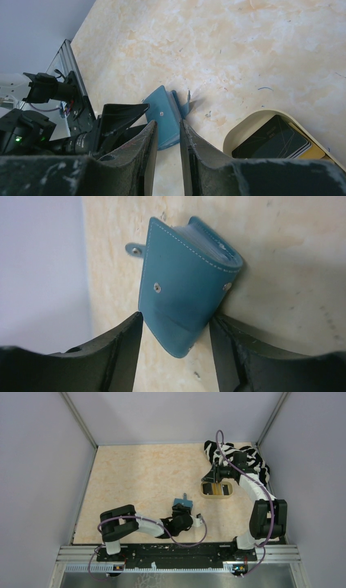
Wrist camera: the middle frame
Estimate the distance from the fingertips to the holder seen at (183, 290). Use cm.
3.2
